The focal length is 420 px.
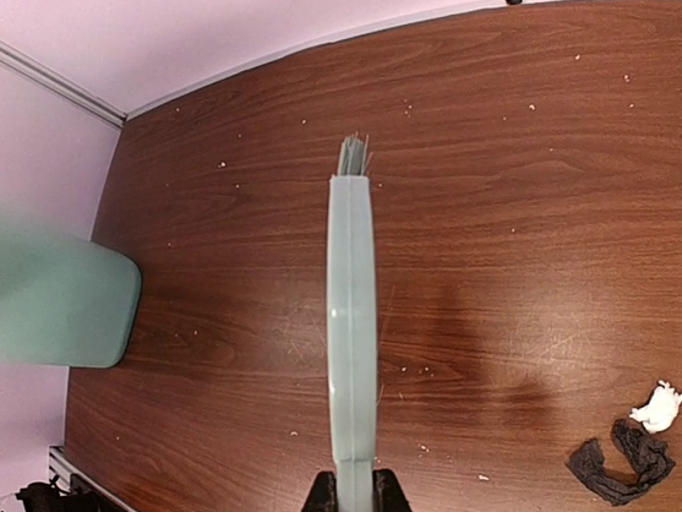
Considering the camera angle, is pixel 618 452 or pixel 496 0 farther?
pixel 496 0

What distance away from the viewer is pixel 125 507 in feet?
1.65

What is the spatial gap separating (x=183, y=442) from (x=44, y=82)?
743mm

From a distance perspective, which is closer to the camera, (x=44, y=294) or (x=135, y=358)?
(x=44, y=294)

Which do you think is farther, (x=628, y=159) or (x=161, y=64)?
(x=161, y=64)

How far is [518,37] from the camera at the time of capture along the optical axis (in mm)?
404

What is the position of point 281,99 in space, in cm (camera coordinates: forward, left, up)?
(55.2, 8.4, 21.9)

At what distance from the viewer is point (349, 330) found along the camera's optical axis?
81 mm

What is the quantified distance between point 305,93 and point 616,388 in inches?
19.57

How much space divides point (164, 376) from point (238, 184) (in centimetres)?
28.2

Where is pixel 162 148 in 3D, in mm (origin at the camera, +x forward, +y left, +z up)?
(668, 313, 189)

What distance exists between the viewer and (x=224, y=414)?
454 millimetres

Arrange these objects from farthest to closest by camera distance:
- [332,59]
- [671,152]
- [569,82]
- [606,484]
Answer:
[332,59], [569,82], [671,152], [606,484]

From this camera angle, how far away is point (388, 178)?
43.4 centimetres

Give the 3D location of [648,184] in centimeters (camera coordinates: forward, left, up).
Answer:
(30.3, -27.9, 6.8)

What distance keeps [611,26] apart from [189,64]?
0.65m

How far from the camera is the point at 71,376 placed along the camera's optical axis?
64.8 cm

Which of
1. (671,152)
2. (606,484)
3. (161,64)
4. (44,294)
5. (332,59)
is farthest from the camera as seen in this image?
(161,64)

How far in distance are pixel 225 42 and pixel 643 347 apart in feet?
2.24

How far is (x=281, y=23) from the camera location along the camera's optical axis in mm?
550

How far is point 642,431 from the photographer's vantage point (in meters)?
0.26

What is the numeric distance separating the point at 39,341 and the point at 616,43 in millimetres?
782

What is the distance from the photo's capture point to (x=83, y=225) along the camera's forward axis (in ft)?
2.42
